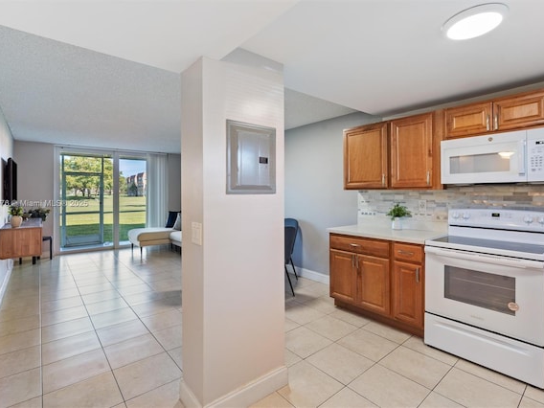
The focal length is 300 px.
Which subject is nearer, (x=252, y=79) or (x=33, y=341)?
(x=252, y=79)

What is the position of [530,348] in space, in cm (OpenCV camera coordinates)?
(174, 97, 199)

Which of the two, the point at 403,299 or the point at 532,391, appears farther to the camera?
the point at 403,299

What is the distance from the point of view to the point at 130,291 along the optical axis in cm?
393

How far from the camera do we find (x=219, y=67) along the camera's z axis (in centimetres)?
173

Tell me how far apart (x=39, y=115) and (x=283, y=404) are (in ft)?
14.8

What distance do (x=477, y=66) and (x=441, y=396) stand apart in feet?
7.56

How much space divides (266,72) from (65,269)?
200 inches

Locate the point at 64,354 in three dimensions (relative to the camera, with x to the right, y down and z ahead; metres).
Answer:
(-1.68, 1.22, 2.39)

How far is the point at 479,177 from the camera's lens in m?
2.48

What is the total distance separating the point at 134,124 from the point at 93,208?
323 centimetres

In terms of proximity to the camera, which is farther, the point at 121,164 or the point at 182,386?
the point at 121,164

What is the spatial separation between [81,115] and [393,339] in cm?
454

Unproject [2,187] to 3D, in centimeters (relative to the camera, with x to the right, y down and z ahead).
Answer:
(-353, -22, 387)

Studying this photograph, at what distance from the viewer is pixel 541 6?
1494mm

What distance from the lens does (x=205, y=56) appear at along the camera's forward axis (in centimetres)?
166

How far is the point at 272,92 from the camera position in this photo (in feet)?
6.47

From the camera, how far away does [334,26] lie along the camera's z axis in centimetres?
166

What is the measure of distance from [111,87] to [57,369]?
8.13ft

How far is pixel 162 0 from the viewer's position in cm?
119

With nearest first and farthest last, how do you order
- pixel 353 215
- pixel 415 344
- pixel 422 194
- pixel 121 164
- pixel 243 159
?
1. pixel 243 159
2. pixel 415 344
3. pixel 422 194
4. pixel 353 215
5. pixel 121 164

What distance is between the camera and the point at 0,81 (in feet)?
9.12

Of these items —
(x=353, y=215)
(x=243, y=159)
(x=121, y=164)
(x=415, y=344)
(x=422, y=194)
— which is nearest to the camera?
(x=243, y=159)
